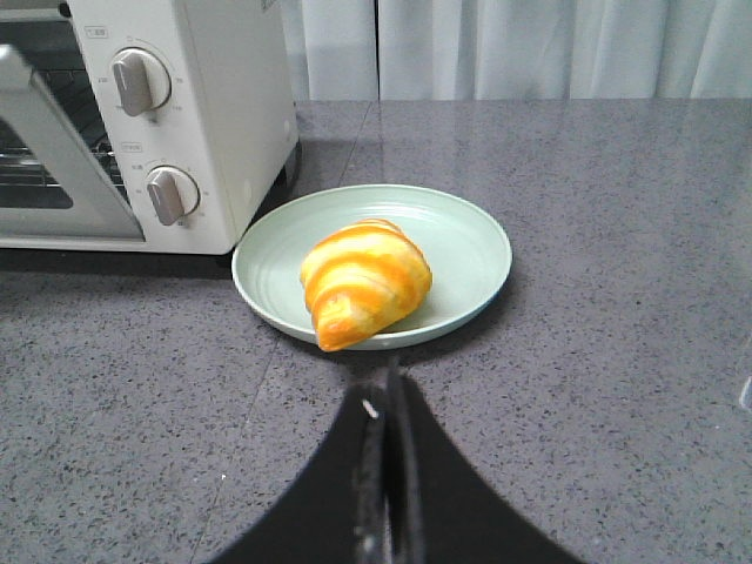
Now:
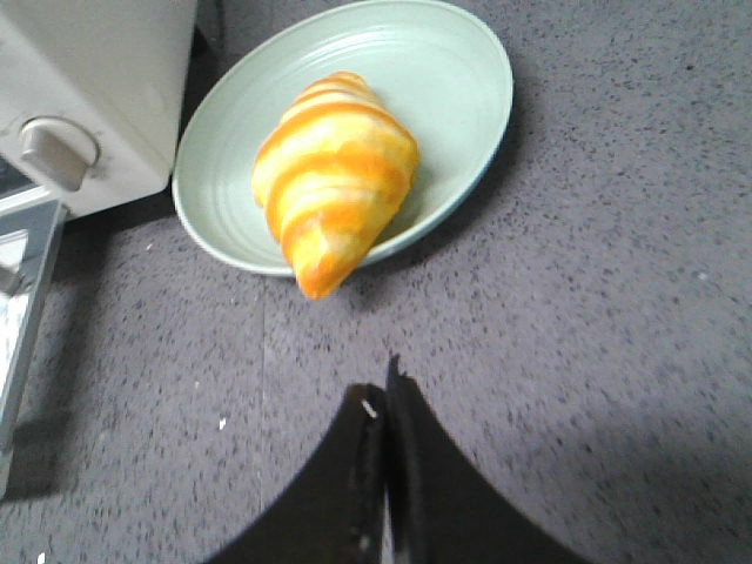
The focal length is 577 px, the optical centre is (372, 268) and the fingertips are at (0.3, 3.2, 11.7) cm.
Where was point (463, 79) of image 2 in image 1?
[474, 259]
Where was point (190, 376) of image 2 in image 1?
[190, 391]
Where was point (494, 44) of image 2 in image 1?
[504, 241]
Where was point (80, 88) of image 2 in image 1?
[212, 159]
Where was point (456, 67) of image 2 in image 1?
[471, 250]
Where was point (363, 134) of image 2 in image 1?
[399, 253]
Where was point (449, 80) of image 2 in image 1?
[463, 257]
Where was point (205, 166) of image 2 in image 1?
[259, 251]
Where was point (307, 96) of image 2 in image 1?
[364, 222]
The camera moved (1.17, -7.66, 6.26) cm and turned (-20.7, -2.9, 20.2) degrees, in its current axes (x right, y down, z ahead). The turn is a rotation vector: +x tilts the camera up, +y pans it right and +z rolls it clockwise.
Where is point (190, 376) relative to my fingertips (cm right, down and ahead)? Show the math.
In image 1: (190, 391)
Lens distortion: small
Corrected for the turn = (190, 391) rotated by (20.7, 2.9, -20.2) degrees = (241, 232)
Parallax in y = 232 - 376 = -144 px
Pixels from centre = 232 - 268 = -36 px
Depth = (focal length * move down - pixels from centre * move ahead) / parallax = (577 * (-7.66) - (-36) * 6.26) / (-144) = (-4419.82 - (-225.36)) / (-144) = -4194.46 / (-144) = 29.1 cm
Right of the camera = (x - centre x) * depth / focal length = (190 - 372) * 29.1 / 577 = -9.2 cm
Down from the camera = (y - centre y) * depth / focal length = (376 - 268) * 29.1 / 577 = 5.4 cm
Offset = (right, down, depth) - fingertips = (-9.2, 5.4, 29.1) - (0.3, 3.2, 11.7) = (-9.5, 2.2, 17.4) cm
Between the fingers? no
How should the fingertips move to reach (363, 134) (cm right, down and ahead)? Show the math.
In image 1: (399, 253)
Lens distortion: small
Corrected for the turn = (399, 253) rotated by (20.7, 2.9, -20.2) degrees = (385, 22)
Parallax in y = 22 - 134 = -112 px
Pixels from centre = 22 - 268 = -246 px
Depth = (focal length * move down - pixels from centre * move ahead) / parallax = (577 * (-7.66) - (-246) * 6.26) / (-112) = (-4419.82 - (-1539.96)) / (-112) = -2879.86 / (-112) = 25.7 cm
Right of the camera = (x - centre x) * depth / focal length = (363 - 372) * 25.7 / 577 = -0.4 cm
Down from the camera = (y - centre y) * depth / focal length = (134 - 268) * 25.7 / 577 = -6.0 cm
Offset = (right, down, depth) - fingertips = (-0.4, -6.0, 25.7) - (0.3, 3.2, 11.7) = (-0.7, -9.2, 14.0) cm
Between the fingers? no
